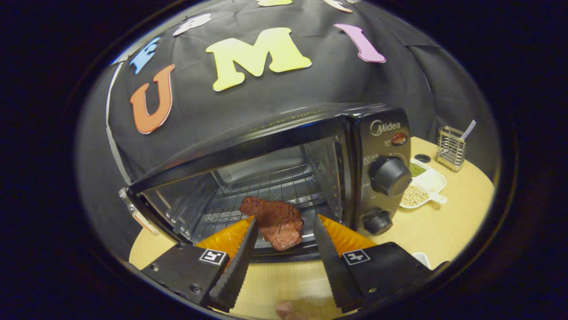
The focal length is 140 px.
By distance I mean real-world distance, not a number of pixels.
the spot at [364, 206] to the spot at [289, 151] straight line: 23.8 centimetres
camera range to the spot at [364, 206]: 10.5 centimetres
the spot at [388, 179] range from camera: 8.3 centimetres
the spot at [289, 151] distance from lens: 32.3 centimetres
